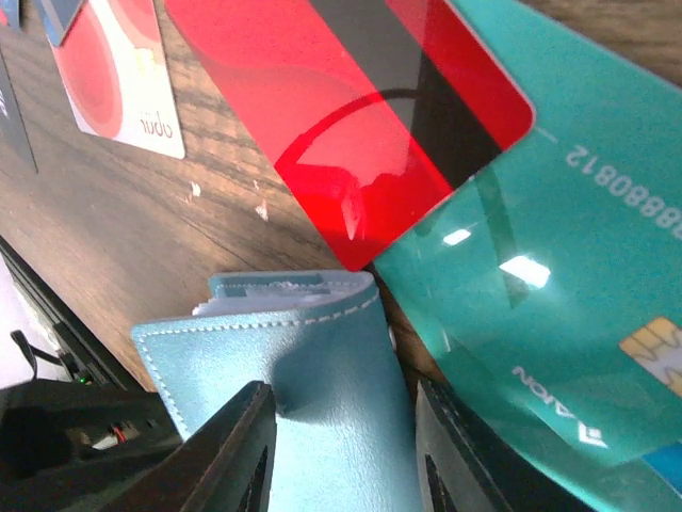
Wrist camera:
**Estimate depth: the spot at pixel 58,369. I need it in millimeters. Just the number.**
460

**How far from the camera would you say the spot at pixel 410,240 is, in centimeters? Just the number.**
8.2

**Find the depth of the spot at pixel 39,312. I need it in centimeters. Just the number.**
50.6

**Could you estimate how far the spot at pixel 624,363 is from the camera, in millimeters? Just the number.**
63

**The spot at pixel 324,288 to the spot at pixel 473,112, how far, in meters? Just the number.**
0.053

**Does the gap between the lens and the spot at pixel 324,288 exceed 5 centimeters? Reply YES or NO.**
YES.

